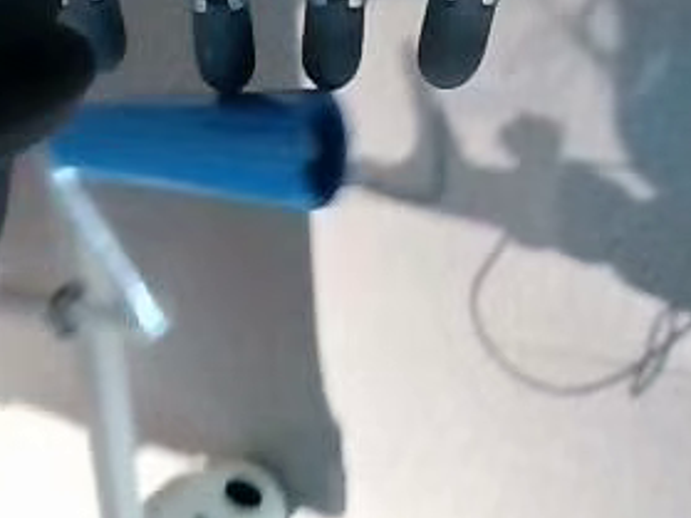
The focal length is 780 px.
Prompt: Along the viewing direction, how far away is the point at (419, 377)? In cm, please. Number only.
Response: 69.3

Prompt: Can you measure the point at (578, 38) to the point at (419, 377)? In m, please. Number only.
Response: 0.300

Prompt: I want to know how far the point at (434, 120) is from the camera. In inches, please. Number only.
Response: 24.8

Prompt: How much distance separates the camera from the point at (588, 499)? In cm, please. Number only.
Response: 65.8

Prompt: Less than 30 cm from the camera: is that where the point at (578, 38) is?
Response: No.

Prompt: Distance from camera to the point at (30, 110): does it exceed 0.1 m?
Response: No.

